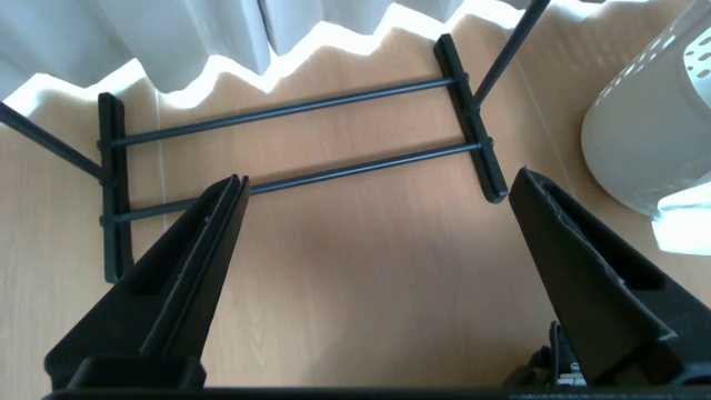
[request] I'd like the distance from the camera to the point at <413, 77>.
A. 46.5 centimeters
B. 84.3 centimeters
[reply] B.
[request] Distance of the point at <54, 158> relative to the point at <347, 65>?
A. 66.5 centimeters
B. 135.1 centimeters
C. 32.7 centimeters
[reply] A.
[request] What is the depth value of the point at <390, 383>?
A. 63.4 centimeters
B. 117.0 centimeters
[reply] A.
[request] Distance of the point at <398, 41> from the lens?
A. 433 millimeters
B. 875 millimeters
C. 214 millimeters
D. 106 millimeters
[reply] B.
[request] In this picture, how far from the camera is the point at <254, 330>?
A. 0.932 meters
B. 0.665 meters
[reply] B.
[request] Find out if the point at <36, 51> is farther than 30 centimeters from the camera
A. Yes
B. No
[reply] A.
